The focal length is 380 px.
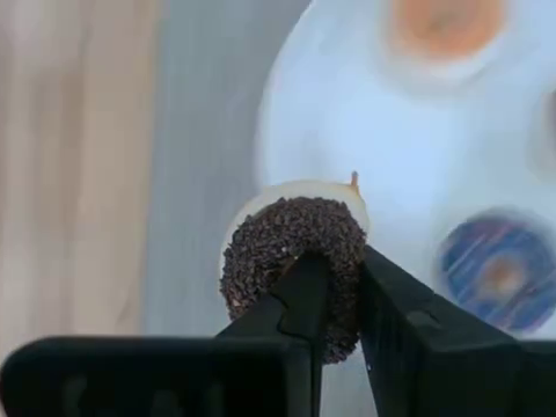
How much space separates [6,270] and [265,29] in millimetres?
181

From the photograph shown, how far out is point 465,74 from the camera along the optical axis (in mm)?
153

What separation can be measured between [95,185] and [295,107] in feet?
0.362

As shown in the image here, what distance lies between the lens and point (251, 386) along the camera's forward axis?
3.5 cm

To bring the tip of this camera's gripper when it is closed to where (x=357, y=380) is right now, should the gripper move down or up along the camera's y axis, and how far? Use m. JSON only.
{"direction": "down", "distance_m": 0.056}

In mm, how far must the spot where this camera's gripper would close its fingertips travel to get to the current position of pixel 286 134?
70

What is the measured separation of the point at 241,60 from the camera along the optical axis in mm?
182

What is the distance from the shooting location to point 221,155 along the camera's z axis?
18.0 cm

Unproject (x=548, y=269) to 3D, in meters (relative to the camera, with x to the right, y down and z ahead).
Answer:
(0.108, 0.024, 0.142)

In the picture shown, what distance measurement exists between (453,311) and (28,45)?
9.63 inches

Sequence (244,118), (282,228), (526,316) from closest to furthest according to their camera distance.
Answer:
(282,228), (526,316), (244,118)

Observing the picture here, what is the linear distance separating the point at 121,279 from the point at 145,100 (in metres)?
0.090

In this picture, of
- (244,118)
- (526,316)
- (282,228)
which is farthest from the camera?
(244,118)

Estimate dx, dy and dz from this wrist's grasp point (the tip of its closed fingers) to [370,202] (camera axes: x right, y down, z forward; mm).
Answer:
(22, -22, 52)

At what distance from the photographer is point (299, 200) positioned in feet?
0.340

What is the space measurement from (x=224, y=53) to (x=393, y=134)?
0.298 ft

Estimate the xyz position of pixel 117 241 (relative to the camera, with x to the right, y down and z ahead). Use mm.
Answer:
(-79, 16, 189)

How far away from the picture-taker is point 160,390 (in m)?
0.035

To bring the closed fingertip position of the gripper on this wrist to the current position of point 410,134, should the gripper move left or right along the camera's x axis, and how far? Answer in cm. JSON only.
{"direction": "right", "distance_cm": 4.0}

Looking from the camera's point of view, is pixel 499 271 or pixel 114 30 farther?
pixel 114 30

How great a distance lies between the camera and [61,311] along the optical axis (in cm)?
19.3

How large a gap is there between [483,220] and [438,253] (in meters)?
0.023

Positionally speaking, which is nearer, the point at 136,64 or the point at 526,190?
the point at 526,190

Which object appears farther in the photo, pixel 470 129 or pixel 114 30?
pixel 114 30

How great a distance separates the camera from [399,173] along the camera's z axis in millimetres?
159

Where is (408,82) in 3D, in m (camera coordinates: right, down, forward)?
(0.057, -0.055, 0.159)

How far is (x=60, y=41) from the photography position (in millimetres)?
206
